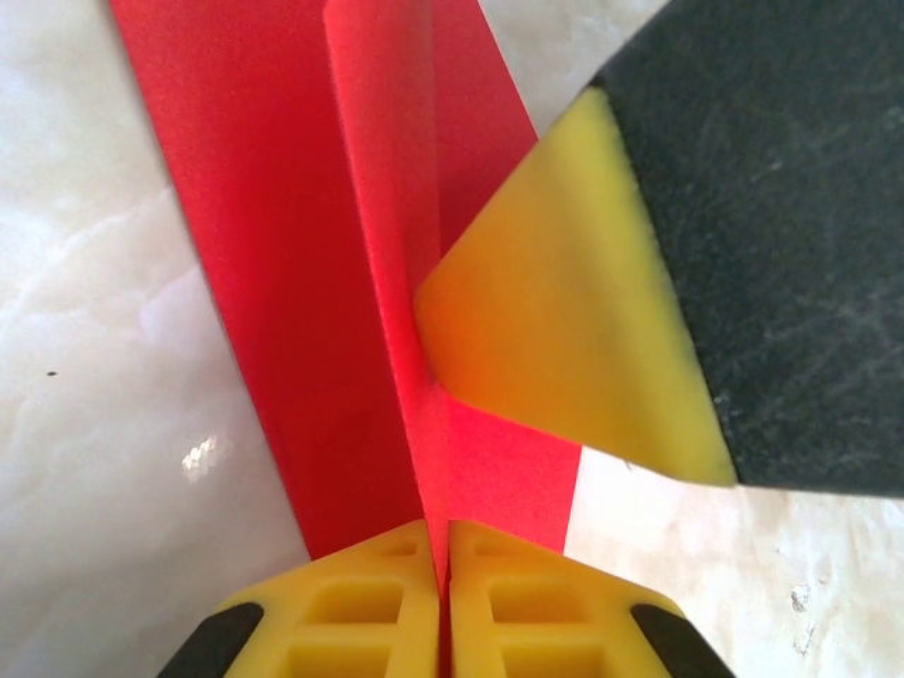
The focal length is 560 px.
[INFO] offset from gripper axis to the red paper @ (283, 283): Left by 29 millimetres, up by 39 millimetres.
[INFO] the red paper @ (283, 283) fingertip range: 53 millimetres.
